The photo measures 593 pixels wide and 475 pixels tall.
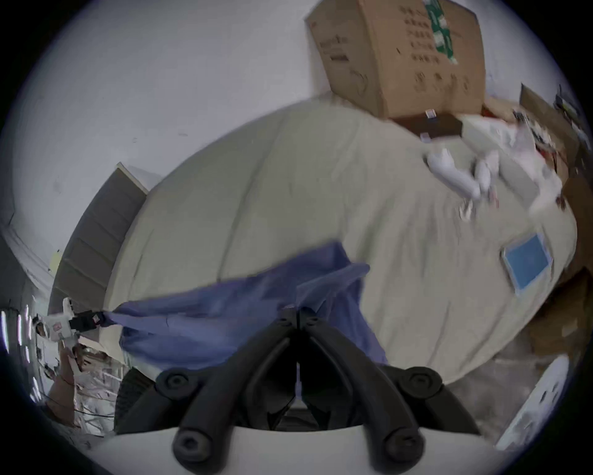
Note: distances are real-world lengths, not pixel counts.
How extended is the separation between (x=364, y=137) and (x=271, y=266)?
13.27 inches

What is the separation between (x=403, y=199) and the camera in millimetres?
231

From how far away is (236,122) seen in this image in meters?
0.860

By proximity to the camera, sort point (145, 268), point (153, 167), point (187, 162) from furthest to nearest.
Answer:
point (153, 167) > point (187, 162) > point (145, 268)

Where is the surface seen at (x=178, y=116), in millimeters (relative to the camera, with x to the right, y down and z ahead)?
(-700, -716, 717)

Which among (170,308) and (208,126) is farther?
(208,126)

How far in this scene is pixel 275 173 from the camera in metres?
0.364

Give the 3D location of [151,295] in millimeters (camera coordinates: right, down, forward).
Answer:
(-358, 142, 323)

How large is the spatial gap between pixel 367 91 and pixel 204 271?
0.650 meters

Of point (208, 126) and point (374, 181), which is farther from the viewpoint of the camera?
point (208, 126)

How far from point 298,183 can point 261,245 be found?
13.6cm

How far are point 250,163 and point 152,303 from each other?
43.0cm

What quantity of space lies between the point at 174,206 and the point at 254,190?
365 mm

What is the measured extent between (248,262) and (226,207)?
0.161m

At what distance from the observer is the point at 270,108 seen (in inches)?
32.02

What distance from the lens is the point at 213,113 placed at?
2.558 feet

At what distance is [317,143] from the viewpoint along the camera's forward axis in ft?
1.230

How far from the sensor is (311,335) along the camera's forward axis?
7.4 centimetres

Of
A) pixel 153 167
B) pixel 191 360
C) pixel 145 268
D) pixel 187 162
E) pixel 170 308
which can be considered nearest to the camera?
pixel 191 360

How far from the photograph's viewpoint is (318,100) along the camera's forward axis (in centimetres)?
56.5

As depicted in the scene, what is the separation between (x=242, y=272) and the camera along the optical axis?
0.261 m

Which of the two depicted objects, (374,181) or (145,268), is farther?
(145,268)

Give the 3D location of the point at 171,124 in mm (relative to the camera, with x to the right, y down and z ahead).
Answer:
(-758, -688, 735)
